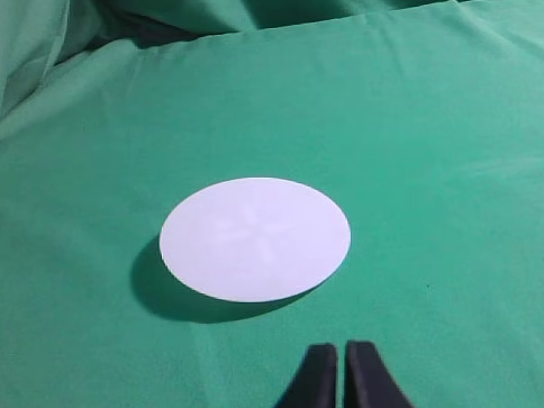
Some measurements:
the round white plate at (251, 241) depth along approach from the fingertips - 221 millimetres
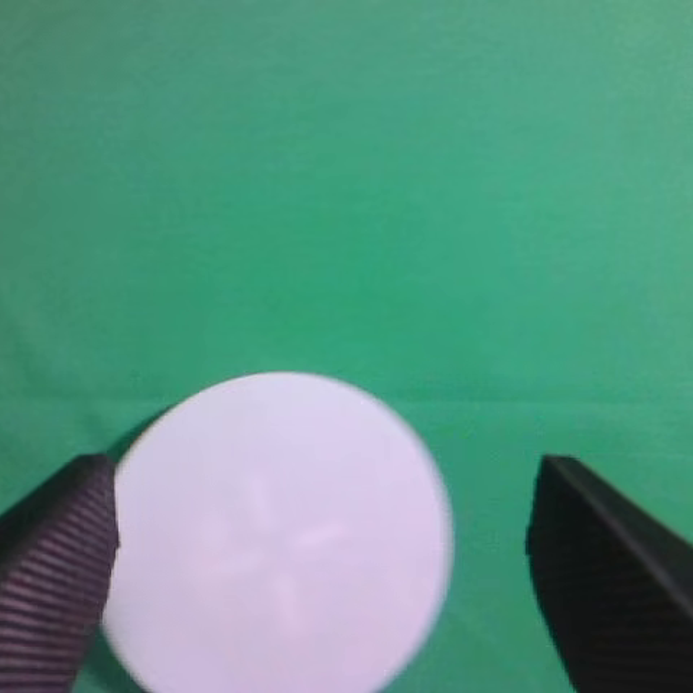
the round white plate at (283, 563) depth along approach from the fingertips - 96 millimetres
